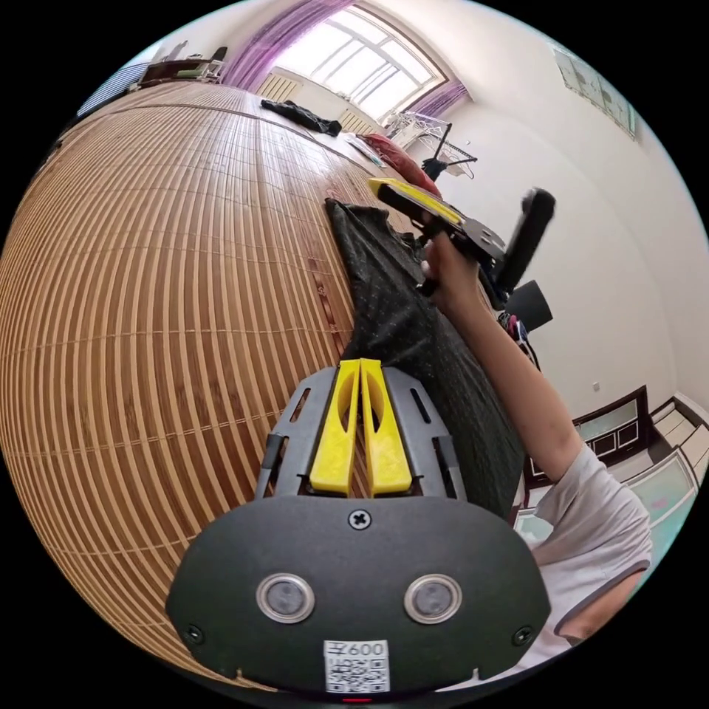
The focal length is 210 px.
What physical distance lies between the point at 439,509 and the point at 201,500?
137 millimetres

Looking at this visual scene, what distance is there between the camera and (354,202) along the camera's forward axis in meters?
0.407

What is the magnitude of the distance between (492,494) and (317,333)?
46.6 cm

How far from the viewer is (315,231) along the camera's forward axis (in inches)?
10.69

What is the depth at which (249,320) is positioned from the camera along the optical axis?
0.164 metres

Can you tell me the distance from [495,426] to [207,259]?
64.8cm

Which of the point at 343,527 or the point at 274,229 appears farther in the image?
the point at 274,229

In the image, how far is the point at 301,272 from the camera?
22.7 cm

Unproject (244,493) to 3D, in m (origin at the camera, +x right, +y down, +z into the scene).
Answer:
(-0.077, 0.090, 0.111)

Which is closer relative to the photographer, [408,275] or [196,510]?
[196,510]

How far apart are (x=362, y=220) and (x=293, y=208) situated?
173 mm

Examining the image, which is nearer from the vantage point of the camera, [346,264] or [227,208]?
[227,208]

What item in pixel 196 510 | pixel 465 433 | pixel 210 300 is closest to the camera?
pixel 196 510

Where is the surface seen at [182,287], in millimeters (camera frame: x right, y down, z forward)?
(-141, -59, 125)

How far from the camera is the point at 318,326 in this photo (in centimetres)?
21.8

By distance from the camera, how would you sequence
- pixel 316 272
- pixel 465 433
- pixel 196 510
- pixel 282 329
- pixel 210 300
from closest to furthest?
pixel 196 510 → pixel 210 300 → pixel 282 329 → pixel 316 272 → pixel 465 433

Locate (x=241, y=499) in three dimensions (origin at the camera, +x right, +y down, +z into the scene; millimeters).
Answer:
(-79, 94, 108)

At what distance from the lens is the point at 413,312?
353 mm

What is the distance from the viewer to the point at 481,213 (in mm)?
2600

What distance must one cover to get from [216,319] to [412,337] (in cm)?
26.5

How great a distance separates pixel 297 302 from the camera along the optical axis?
20.6 cm

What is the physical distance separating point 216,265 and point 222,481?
0.178 meters

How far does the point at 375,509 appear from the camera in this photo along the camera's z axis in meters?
0.047
